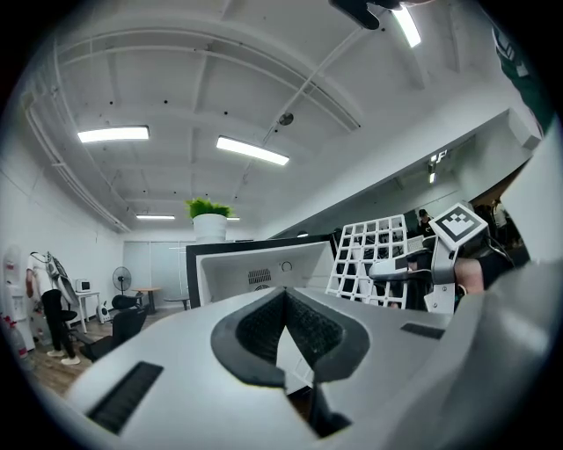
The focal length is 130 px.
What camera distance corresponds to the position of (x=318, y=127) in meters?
2.472

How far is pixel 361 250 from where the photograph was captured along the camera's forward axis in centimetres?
25.2

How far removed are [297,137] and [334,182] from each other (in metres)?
1.332

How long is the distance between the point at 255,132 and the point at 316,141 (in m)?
1.437

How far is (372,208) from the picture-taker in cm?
473.7

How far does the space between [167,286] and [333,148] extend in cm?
659.8

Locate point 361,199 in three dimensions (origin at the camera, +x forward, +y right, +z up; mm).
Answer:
(4704, 3160, 891)

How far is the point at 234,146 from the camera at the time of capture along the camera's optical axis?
67.78 inches

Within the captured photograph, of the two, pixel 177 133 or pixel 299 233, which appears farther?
pixel 299 233

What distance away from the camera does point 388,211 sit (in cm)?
427.1

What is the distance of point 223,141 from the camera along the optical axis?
159.4cm

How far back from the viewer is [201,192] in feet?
13.182

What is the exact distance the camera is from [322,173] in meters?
3.131

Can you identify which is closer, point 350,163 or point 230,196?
point 350,163

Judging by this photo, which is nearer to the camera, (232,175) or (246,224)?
(232,175)

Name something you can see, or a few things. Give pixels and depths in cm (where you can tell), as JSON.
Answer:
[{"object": "shelf", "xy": [374, 250]}, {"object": "potted plant", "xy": [209, 221], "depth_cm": 34.5}]

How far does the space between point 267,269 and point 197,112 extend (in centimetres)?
279.2

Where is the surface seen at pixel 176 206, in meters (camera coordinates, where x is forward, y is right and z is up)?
(4.228, -3.951, 0.623)
